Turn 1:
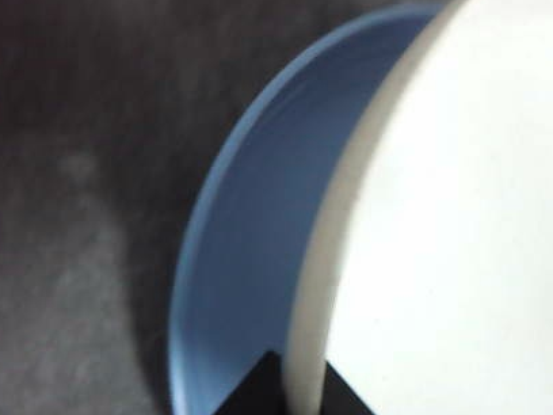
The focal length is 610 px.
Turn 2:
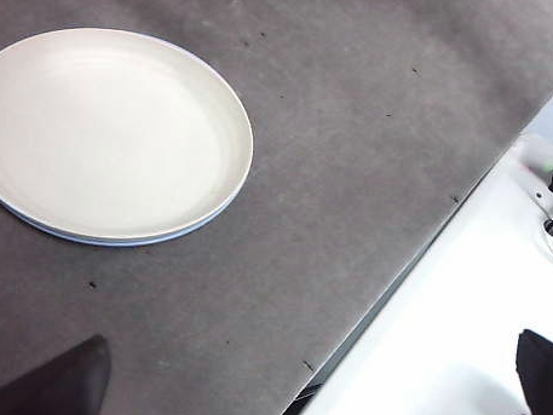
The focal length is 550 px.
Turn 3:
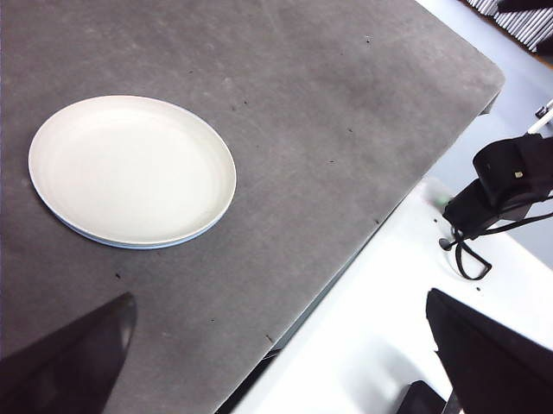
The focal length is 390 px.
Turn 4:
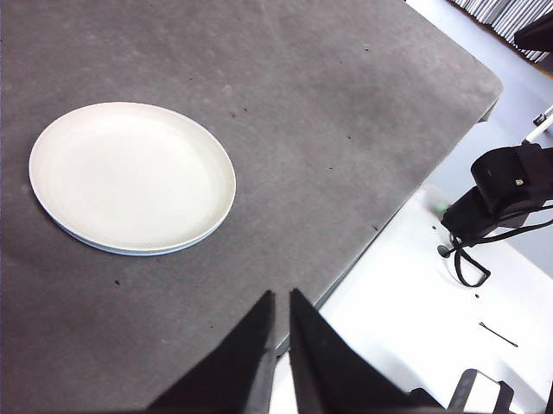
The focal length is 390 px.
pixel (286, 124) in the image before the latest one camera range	56.5 cm
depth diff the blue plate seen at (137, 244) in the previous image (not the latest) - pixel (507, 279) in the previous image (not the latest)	-15.5 cm
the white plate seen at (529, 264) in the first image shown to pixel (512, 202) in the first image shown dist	2.1 cm
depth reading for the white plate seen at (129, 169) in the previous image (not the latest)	43.9 cm
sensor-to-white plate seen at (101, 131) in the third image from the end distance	44.5 cm
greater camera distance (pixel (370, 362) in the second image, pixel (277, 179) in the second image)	Pixel (277, 179) in the second image
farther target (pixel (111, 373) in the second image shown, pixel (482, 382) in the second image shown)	Pixel (482, 382) in the second image shown
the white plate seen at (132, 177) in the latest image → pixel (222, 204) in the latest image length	10.4 cm
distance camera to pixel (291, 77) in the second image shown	53.1 cm
